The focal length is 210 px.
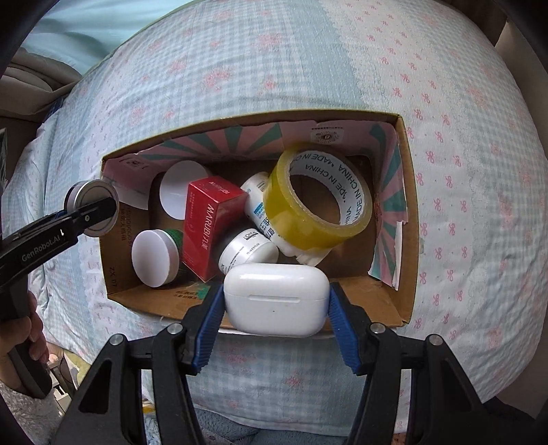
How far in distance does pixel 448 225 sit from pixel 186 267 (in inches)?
12.94

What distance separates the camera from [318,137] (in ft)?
0.539

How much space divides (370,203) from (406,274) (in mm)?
74

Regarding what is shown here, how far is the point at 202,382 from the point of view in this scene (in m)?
0.261

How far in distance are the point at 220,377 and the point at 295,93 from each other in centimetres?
40.8

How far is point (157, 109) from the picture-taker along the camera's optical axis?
263 mm

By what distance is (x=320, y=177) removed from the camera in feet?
0.706

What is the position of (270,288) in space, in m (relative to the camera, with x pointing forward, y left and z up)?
(0.097, 0.002, -0.026)

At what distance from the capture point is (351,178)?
7.38 inches

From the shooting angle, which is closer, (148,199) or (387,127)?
(387,127)

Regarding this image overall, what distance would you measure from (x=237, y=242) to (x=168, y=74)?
1.116 feet

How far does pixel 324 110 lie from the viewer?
129mm

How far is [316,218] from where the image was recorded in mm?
152

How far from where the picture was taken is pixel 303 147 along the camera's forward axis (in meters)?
0.171

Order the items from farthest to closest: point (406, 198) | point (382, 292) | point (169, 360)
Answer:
point (382, 292) → point (406, 198) → point (169, 360)

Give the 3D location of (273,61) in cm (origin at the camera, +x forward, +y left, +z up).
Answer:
(22.1, 0.1, 24.2)

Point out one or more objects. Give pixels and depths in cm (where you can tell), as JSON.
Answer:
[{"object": "white earbud case", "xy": [277, 300], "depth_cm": 9.7}, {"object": "curtain", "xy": [94, 28]}, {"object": "red carton", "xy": [209, 223], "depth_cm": 17.6}, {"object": "yellow tape roll", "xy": [319, 199], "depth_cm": 22.3}]

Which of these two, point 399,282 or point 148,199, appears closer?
point 399,282
